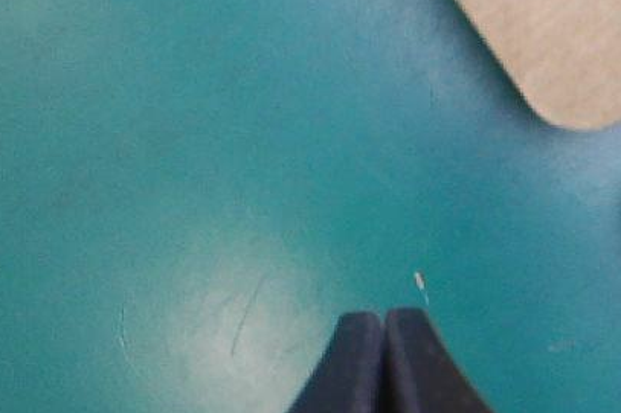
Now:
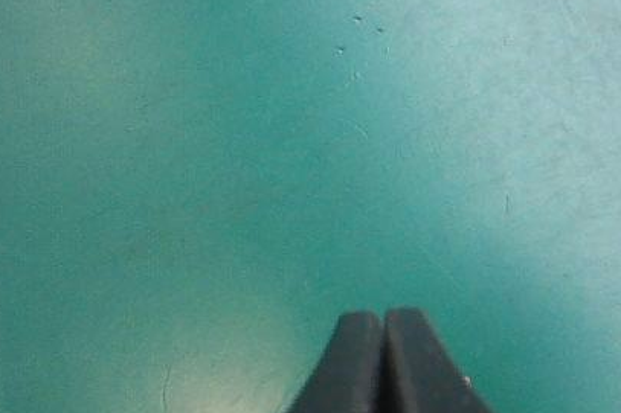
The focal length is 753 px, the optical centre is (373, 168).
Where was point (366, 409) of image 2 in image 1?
on the gripper
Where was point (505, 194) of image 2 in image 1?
[432, 87]
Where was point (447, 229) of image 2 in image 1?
[378, 131]
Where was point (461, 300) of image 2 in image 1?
[402, 201]
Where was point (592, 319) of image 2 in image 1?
[533, 200]
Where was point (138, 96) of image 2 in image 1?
[29, 36]
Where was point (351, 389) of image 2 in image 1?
on the gripper
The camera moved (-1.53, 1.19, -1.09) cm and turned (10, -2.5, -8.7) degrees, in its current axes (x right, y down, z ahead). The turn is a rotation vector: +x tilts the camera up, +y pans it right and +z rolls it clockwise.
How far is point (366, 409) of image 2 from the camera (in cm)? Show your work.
In image 1: it moves with the camera, so can't triangulate
Depth ≈ 8.7 cm
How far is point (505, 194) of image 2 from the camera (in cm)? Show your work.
In image 1: (432, 87)
Lens distortion: small
With the camera's turn undone = (432, 87) rotated by (-10, 2.5, 8.7) degrees = (467, 231)
Parallax in x = 467 − 505 = -38 px
Pixels from centre = 467 − 373 = 94 px
Depth = (focal length × move right − pixels from centre × move ahead) / parallax = (753 × (-1.53) − 94 × (-1.09)) / (-38) = (-1152.09 − (-102.46)) / (-38) = -1049.63 / (-38) = 27.6 cm
